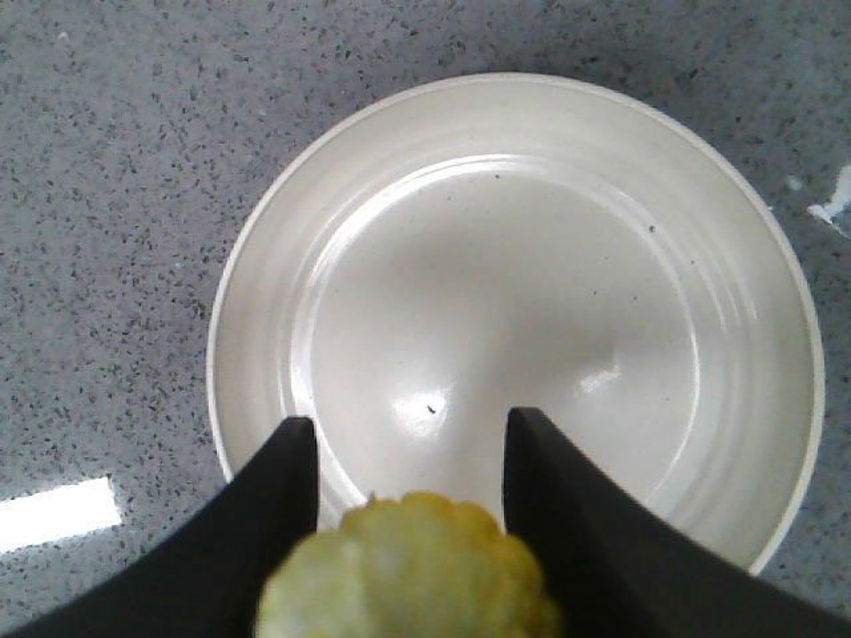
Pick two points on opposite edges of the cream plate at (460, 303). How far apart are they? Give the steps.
True size ≈ 19.3 cm
Endpoints: (222, 278), (819, 341)
Size in the image = √((819 − 222)² + (341 − 278)²) = 600 px
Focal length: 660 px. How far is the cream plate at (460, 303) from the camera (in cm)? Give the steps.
Depth = focal length × true size / size in the image = 660 × 19.3 / 600 = 21.2 cm
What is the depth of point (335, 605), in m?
0.073
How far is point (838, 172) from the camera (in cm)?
22.0
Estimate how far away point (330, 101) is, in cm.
25.1
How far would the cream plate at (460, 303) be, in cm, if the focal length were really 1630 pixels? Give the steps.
Depth = focal length × true size / size in the image = 1630 × 19.3 / 600 = 52.4 cm
